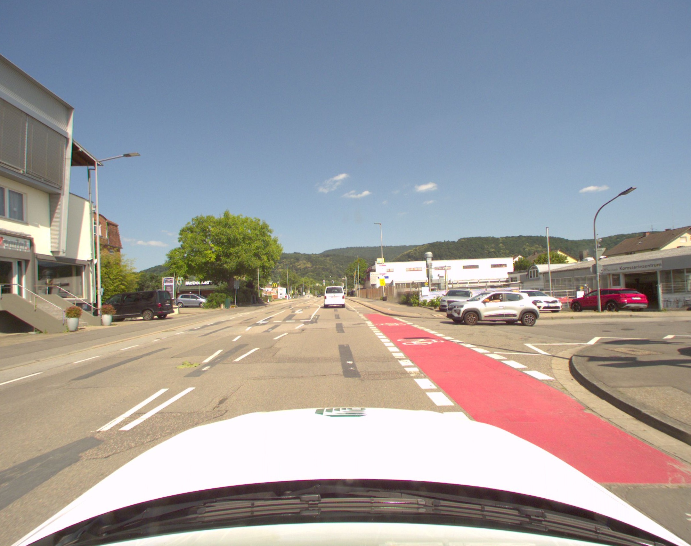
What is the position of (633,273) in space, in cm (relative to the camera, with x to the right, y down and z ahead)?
(3456, 13, 3858)

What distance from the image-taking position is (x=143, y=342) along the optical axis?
1149 centimetres

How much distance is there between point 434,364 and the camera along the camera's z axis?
20.0 feet

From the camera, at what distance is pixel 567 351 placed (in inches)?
276

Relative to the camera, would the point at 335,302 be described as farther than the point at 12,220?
Yes

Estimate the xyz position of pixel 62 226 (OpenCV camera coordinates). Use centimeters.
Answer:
(-1683, -273, 1810)

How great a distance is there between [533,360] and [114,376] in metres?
8.25

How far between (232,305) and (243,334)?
24.1 metres

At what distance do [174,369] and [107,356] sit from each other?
4.17 metres

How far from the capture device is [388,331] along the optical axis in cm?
1130

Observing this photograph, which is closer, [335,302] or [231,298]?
[335,302]

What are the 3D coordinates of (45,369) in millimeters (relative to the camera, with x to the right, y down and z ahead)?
(-7233, 2285, 7130)

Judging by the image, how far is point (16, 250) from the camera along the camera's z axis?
1575cm

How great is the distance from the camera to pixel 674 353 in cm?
566

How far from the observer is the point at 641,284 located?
49888 mm

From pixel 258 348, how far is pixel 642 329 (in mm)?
12691

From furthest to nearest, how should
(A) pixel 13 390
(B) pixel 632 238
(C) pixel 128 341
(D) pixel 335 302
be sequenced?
(B) pixel 632 238 > (D) pixel 335 302 > (C) pixel 128 341 > (A) pixel 13 390

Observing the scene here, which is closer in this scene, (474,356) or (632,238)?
(474,356)

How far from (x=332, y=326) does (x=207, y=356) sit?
661 centimetres

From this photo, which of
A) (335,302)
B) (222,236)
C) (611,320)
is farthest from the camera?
(222,236)

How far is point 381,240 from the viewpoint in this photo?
37445 millimetres

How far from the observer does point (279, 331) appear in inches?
477

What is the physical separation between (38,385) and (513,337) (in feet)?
37.3
